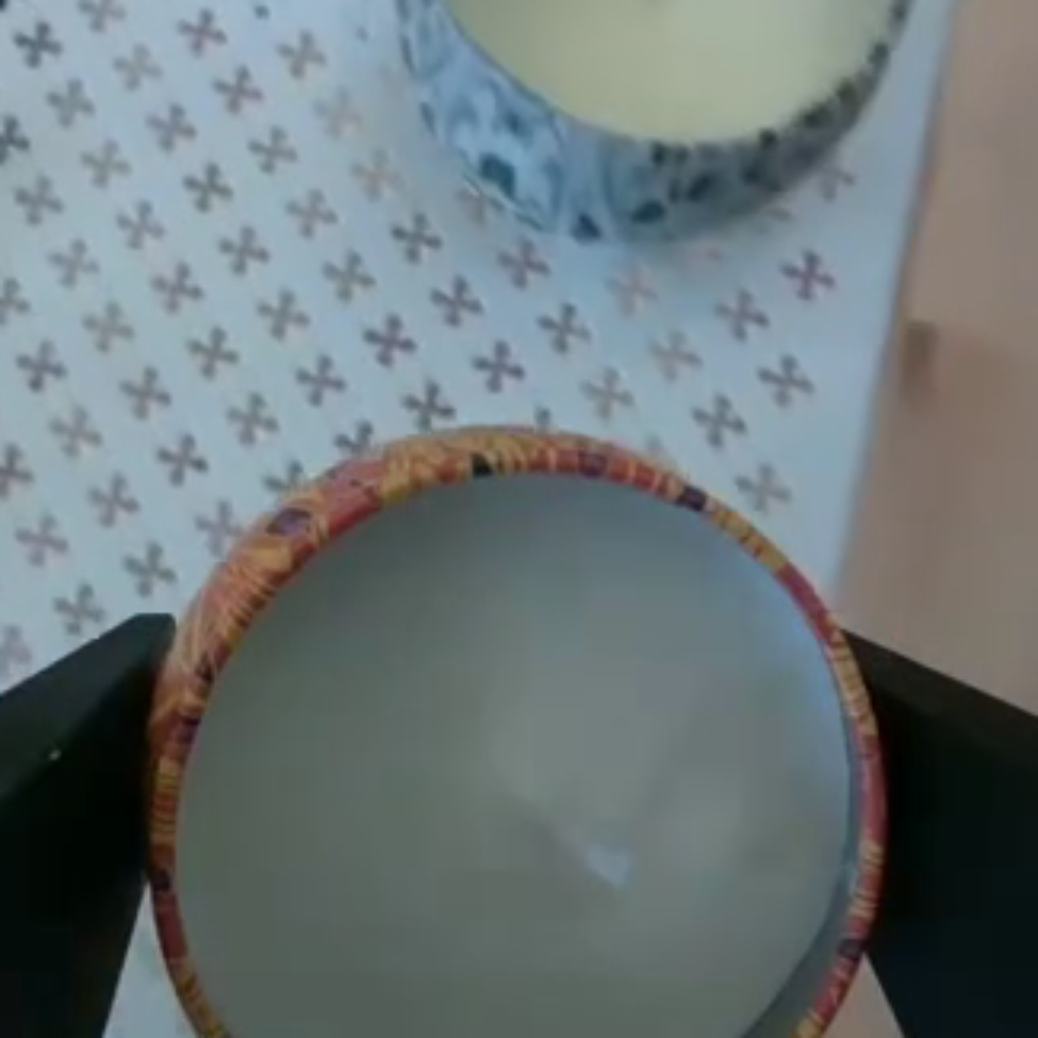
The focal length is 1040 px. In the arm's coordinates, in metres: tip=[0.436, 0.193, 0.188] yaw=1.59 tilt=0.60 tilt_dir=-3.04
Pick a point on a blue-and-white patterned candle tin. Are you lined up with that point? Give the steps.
Blue-and-white patterned candle tin: at (646, 36)
Going straight down, the gripper lands at: (484, 659)
Gap right in the picture ≈ 0.024 m
Gap up in the picture ≈ 0.084 m
Picture right, in the arm's axes = (cos(yaw), sin(yaw)) = (cos(1.59), sin(1.59)) = (-0.019, 1.000)
Picture up, in the arm's axes = (-sin(yaw), cos(yaw)) = (-1.000, -0.019)
Move = gap right × picture right + gap up × picture up = 0.024 × (-0.019, 1.000) + 0.084 × (-1.000, -0.019) = (-0.084, 0.022) m
New position = tip + move = (0.436, 0.193) + (-0.084, 0.022) = (0.352, 0.215) m
Length of the move = √((-0.084)² + 0.022²) = 0.087 m
Lined up (within 0.02 m)? 0.087 ≥ 0.02, so no
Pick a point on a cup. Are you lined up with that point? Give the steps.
Cup: at (519, 780)
Going straight down, the gripper lands at: (484, 659)
Gap right in the picture ≈ 0.003 m
Gap up in the picture ≈ -0.012 m
Picture right, in the arm's axes = (cos(yaw), sin(yaw)) = (cos(1.59), sin(1.59)) = (-0.019, 1.000)
Picture up, in the arm's axes = (-sin(yaw), cos(yaw)) = (-1.000, -0.019)
Move = gap right × picture right + gap up × picture up = 0.003 × (-0.019, 1.000) + (-0.012) × (-1.000, -0.019) = (0.012, 0.003) m
New position = tip + move = (0.436, 0.193) + (0.012, 0.003) = (0.448, 0.196) m
Length of the move = √(0.012² + 0.003²) = 0.012 m
Lined up (within 0.02 m)? 0.012 < 0.02, so yes
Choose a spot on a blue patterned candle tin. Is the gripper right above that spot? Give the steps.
Blue patterned candle tin: at (595, 183)
Going straight down, the gripper lands at: (484, 659)
Gap right in the picture ≈ 0.014 m
Gap up in the picture ≈ 0.058 m
Picture right, in the arm's axes = (cos(yaw), sin(yaw)) = (cos(1.59), sin(1.59)) = (-0.019, 1.000)
Picture up, in the arm's axes = (-sin(yaw), cos(yaw)) = (-1.000, -0.019)
Move = gap right × picture right + gap up × picture up = 0.014 × (-0.019, 1.000) + 0.058 × (-1.000, -0.019) = (-0.058, 0.013) m
New position = tip + move = (0.436, 0.193) + (-0.058, 0.013) = (0.378, 0.206) m
Length of the move = √((-0.058)² + 0.013²) = 0.059 m
Lined up (within 0.02 m)? 0.059 ≥ 0.02, so no
